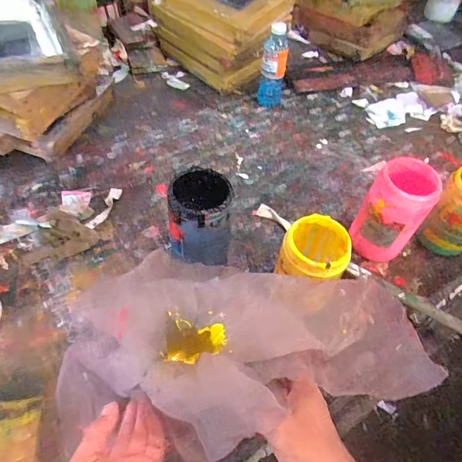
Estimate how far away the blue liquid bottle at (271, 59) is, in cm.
92.1
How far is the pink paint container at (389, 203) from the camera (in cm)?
66.6
